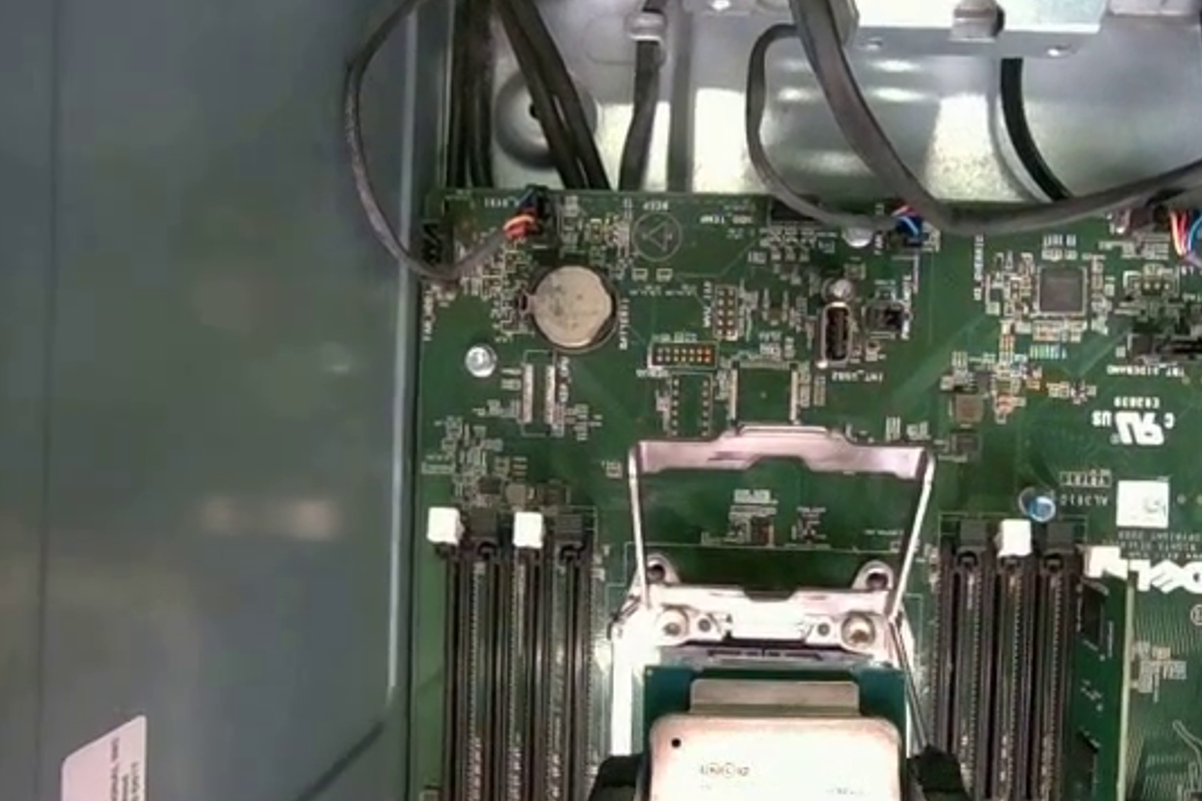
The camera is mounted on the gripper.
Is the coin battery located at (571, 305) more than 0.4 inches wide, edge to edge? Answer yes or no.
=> yes
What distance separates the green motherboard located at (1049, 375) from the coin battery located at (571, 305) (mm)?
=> approx 121 millimetres
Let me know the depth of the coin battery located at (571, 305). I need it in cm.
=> Roughly 22.1 centimetres from the viewpoint.
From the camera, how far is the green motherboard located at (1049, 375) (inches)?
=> I'd say 8.8 inches.
